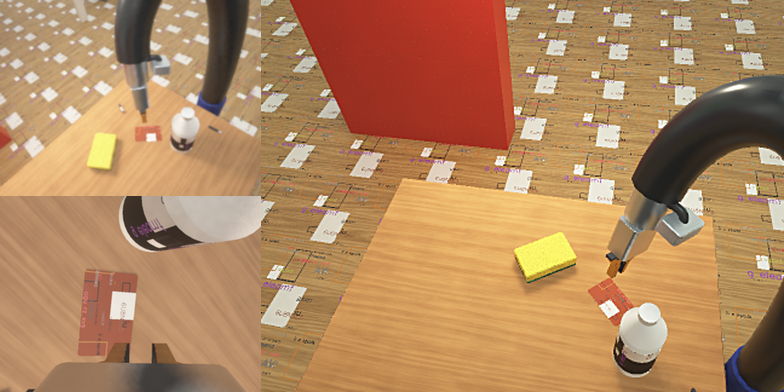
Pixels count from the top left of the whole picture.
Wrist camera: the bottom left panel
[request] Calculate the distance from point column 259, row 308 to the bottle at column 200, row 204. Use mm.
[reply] Roughly 229 millimeters in a straight line.
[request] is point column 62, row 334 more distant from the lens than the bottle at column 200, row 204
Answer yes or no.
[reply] yes
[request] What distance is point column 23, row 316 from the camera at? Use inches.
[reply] It's about 8.7 inches away.
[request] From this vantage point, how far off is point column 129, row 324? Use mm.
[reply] The camera is 250 millimeters from point column 129, row 324.
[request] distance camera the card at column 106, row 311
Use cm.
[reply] I'd estimate 24.1 centimeters.
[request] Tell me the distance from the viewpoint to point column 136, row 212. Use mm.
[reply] The camera is 183 millimeters from point column 136, row 212.
